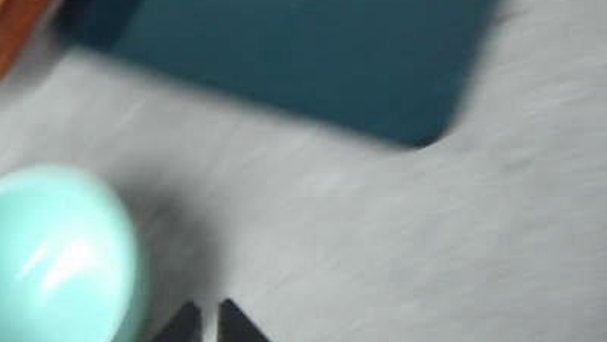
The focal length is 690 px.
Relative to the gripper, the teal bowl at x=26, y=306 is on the left.
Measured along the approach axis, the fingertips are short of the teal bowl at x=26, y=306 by 22.1 centimeters.
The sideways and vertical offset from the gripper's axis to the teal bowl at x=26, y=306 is 9.9 centimeters to the left and 14.1 centimeters down.
